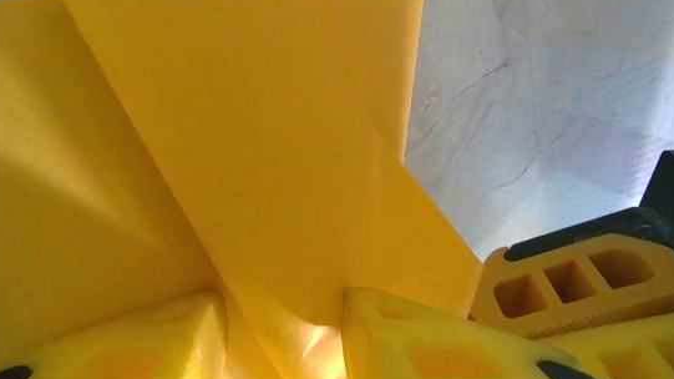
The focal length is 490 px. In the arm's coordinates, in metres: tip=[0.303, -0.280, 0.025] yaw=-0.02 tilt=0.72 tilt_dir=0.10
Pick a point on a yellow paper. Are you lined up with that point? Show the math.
Yellow paper: pixel (303, 207)
Going straight down, the gripper lands at: (279, 314)
Error right in the image ≈ 0.000 m
Error up in the image ≈ 0.025 m
Image right, in the arm's axes = (cos(yaw), sin(yaw)) = (cos(-0.02), sin(-0.02)) = (1.000, -0.020)
Image up, in the arm's axes = (-sin(yaw), cos(yaw)) = (0.020, 1.000)
Move = error right · image right + error up · image up = 0.000 · (1.000, -0.020) + 0.025 · (0.020, 1.000) = (0.001, 0.025) m
Goal = tip + move = (0.303, -0.280) + (0.001, 0.025) = (0.304, -0.255) m
Length of the move = √(0.001² + 0.025²) = 0.025 m
Lined up (within 0.02 m)? 0.025 ≥ 0.02, so no
